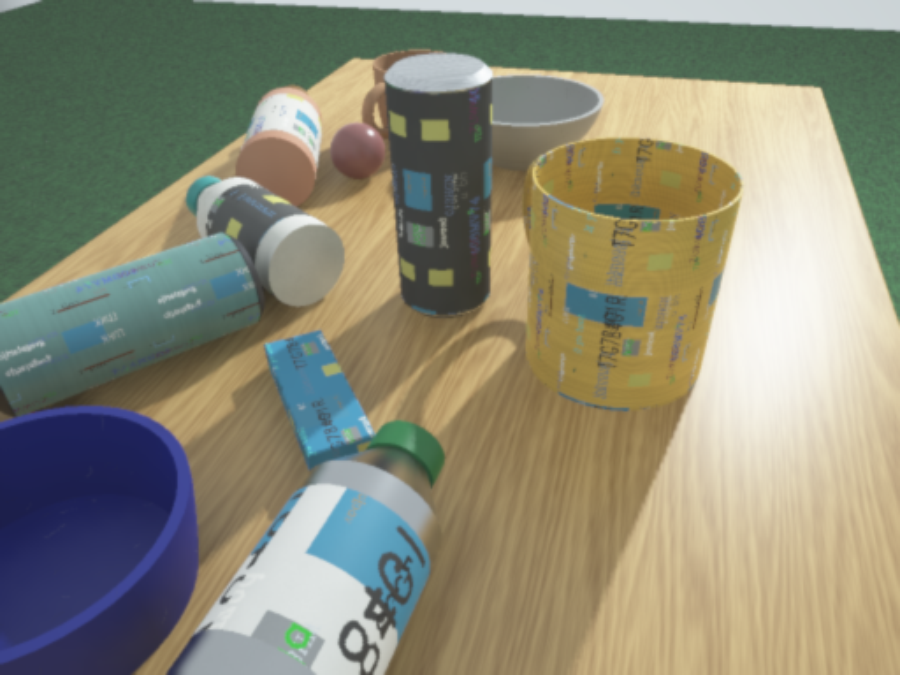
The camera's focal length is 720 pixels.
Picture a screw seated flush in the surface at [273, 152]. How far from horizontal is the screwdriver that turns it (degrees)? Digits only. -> 0
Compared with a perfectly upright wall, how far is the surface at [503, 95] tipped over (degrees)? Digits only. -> 27
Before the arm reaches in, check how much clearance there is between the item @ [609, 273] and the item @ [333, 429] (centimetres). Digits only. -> 9
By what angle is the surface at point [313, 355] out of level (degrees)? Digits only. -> 0
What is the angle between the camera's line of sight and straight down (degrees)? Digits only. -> 54
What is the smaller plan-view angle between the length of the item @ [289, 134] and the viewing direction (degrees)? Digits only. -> 4
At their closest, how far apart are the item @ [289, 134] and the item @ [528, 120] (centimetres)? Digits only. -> 10
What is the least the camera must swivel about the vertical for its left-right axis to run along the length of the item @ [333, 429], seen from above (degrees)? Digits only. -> 66
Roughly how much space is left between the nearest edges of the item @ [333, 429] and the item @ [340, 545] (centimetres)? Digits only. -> 2
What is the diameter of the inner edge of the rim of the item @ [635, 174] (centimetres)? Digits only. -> 9
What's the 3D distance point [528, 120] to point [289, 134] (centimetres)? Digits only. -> 22
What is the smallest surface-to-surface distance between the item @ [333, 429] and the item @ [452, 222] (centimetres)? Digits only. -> 6
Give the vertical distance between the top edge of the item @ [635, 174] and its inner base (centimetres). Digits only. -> 9
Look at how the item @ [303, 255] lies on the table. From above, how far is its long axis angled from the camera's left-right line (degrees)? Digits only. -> 48
